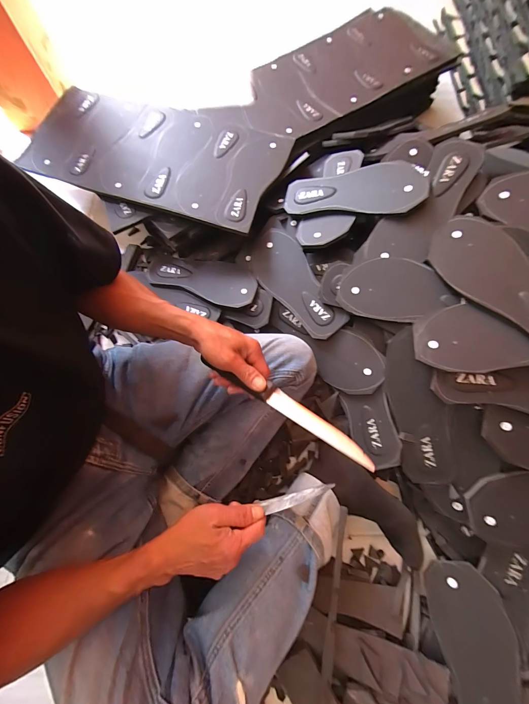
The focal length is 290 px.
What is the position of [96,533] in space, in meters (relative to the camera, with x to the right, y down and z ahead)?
(-0.220, 0.238, 0.379)

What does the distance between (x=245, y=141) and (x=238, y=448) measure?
0.64 m

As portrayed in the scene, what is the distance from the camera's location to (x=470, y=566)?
1.480 feet

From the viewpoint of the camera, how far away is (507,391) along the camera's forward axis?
39.5 cm

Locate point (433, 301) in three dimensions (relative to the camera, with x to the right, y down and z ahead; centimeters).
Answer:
(26.0, -7.8, 43.9)

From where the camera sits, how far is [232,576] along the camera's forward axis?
1.276 feet

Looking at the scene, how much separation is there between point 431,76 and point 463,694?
1197 mm

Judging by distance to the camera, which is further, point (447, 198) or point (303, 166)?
point (303, 166)

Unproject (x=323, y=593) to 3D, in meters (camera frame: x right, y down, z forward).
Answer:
(0.094, 0.386, 0.465)

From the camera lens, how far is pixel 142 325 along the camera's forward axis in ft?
1.28

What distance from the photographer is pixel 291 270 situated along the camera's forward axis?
581 millimetres

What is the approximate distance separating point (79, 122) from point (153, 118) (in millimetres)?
188

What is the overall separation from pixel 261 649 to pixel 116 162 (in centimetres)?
84.2

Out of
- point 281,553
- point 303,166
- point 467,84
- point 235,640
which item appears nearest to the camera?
point 235,640

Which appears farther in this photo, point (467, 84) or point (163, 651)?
point (467, 84)

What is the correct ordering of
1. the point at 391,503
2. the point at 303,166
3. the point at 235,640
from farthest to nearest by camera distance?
the point at 303,166
the point at 391,503
the point at 235,640

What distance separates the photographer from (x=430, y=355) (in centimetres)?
41.4

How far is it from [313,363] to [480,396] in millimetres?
241

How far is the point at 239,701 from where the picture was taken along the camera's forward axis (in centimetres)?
31.3

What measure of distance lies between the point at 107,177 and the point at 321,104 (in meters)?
0.51

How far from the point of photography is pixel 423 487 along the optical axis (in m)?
0.47

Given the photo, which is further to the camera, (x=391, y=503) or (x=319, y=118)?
(x=319, y=118)

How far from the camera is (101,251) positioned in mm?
344
